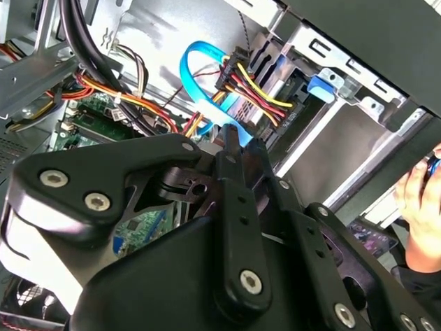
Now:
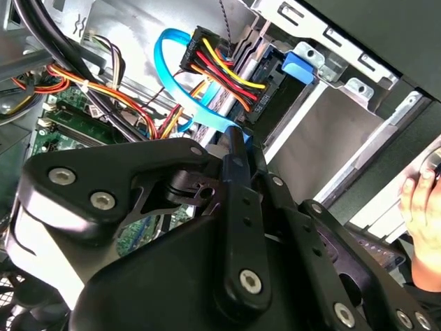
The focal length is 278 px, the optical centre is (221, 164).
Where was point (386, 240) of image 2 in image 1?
[381, 225]
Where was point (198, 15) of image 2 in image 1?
[213, 22]
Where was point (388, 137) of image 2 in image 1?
[394, 146]
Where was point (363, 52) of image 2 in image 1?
[378, 78]
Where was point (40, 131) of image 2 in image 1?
[61, 134]
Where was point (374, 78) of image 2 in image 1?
[386, 99]
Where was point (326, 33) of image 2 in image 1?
[348, 63]
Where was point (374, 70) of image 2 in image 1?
[386, 92]
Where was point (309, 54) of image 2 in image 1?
[331, 78]
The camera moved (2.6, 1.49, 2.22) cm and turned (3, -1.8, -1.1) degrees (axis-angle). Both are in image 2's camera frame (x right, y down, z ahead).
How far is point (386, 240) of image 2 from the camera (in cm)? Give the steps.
Same point in image 1: (381, 225)
Lens distortion: small
Without the rotation = (381, 225) rotated by (-3, 1.8, 1.1) degrees = (394, 245)
Parallax in x = 394 − 386 = 8 px, too small to triangulate
Depth ≈ 42.8 cm
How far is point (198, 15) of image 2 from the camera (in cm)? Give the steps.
Same point in image 1: (213, 22)
Lens distortion: small
Without the rotation = (213, 22) rotated by (-3, 1.8, 1.1) degrees = (224, 40)
Parallax in x = 224 − 198 = 26 px
Pixels from centre = 224 − 221 = 3 px
Depth = (focal length × move right − pixels from centre × move ahead) ÷ parallax = (278 × 2.6 − 3 × 2.22) ÷ 26 = (722.8 − 6.66) ÷ 26 = 716.14 ÷ 26 = 27.5 cm
